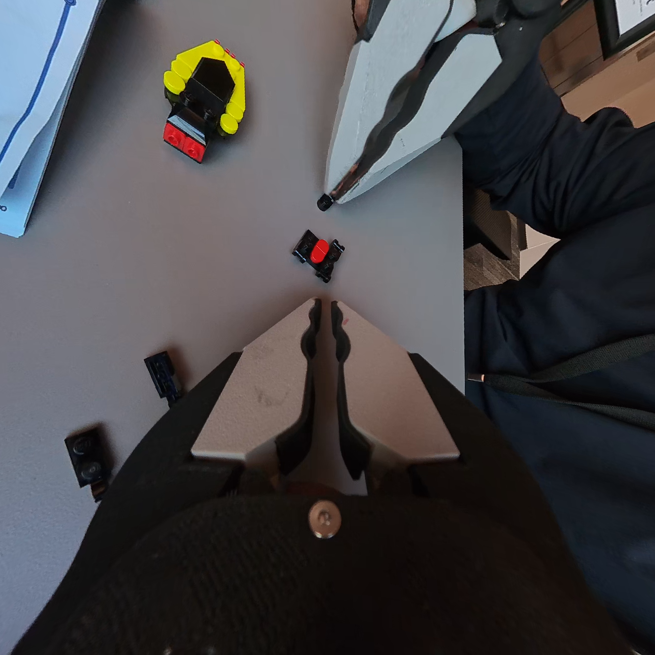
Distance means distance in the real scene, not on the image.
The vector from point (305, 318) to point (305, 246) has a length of 57 millimeters.
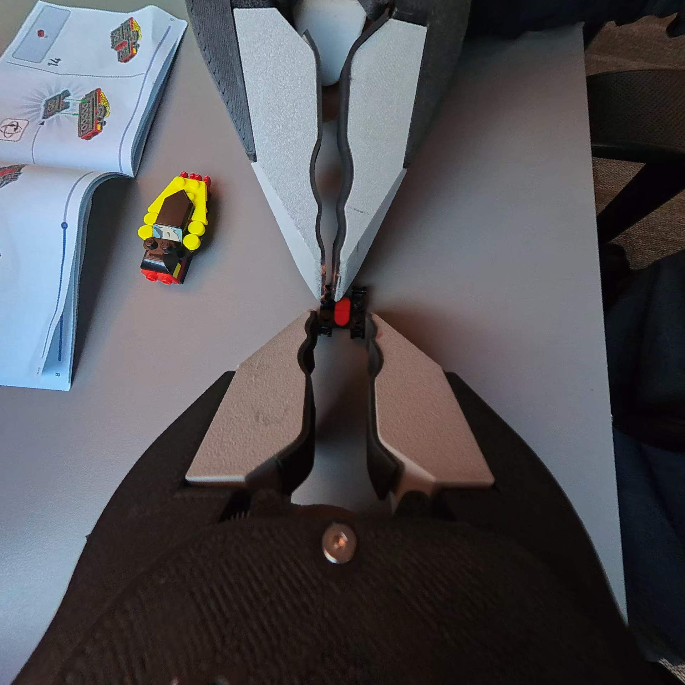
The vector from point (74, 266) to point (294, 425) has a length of 145 millimeters.
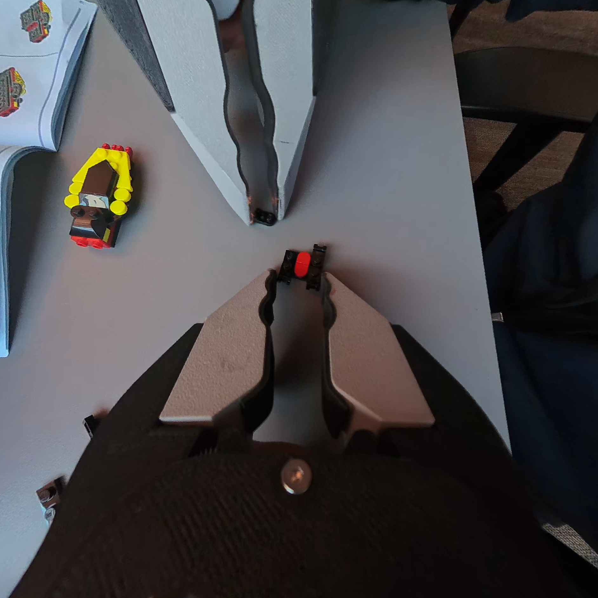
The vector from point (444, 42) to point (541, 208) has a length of 164 millimeters.
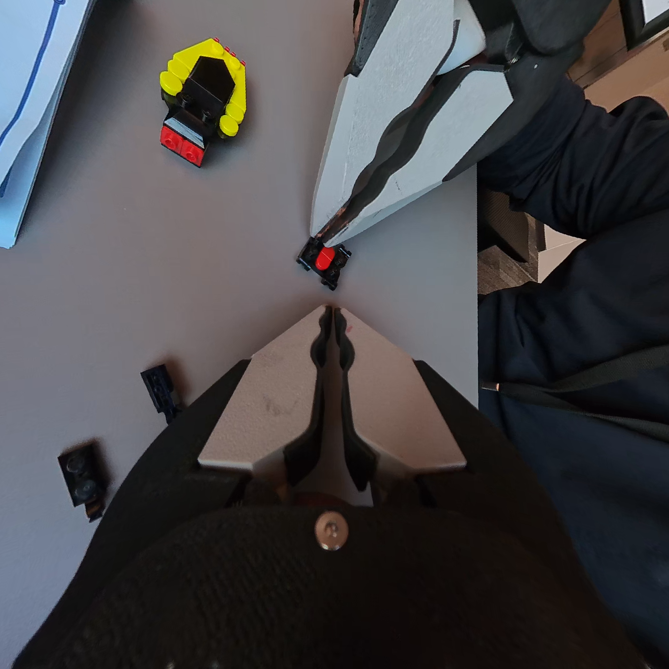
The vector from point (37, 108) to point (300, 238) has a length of 101 millimeters.
